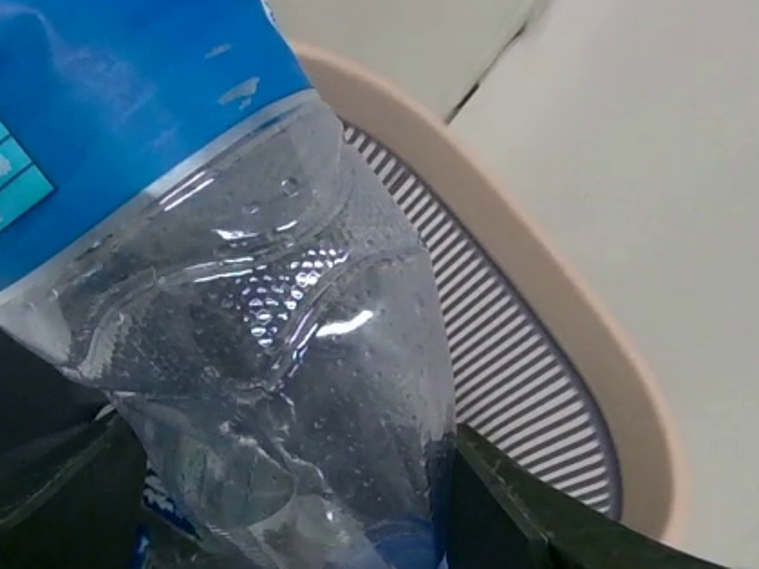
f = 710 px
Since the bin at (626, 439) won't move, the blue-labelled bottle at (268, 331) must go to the right in the image to meet it.
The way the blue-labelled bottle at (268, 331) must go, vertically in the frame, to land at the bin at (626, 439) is down.
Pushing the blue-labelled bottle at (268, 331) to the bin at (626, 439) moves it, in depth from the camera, farther
